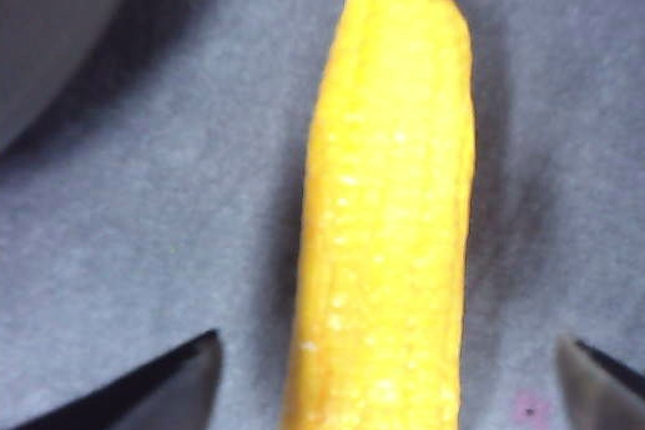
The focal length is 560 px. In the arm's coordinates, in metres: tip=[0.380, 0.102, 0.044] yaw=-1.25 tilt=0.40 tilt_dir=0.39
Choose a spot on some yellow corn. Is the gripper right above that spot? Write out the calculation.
Yellow corn: at (371, 399)
Spot straight below the gripper: (403, 371)
Error right in the image ≈ -0.005 m
Error up in the image ≈ -0.003 m
Image right, in the arm's axes = (cos(yaw), sin(yaw)) = (cos(-1.25), sin(-1.25)) = (0.315, -0.949)
Image up, in the arm's axes = (-sin(yaw), cos(yaw)) = (0.949, 0.315)
Move = error right × image right + error up × image up = -0.005 × (0.315, -0.949) + (-0.003) × (0.949, 0.315) = (-0.004, 0.004) m
Goal = tip + move = (0.380, 0.102) + (-0.004, 0.004) = (0.376, 0.106) m
Distance to move = √((-0.004)² + 0.004²) = 0.006 m
Lined up (within 0.02 m)? 0.006 < 0.02, so yes
